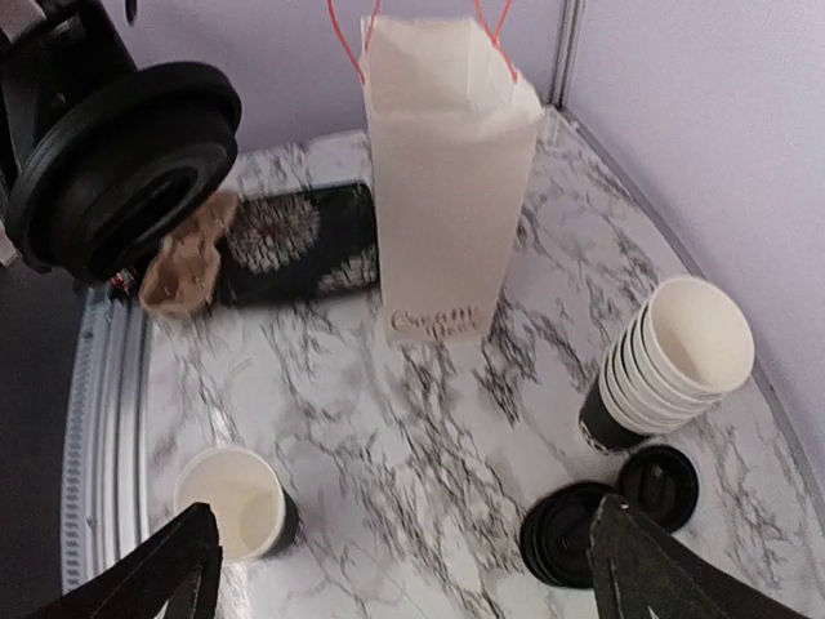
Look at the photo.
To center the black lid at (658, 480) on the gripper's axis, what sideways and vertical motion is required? 25.1 centimetres to the right; 22.4 centimetres down
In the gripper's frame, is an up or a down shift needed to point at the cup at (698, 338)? down
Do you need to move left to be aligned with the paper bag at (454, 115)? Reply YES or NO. NO
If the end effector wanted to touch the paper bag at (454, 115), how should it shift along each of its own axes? 3.3 centimetres to the right; 8.1 centimetres up; 22.2 centimetres forward
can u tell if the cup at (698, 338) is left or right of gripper right
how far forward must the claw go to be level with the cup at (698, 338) 17.5 centimetres
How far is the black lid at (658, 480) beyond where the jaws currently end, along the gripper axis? 18.9 centimetres
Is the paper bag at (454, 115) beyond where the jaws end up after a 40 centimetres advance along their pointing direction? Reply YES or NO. NO
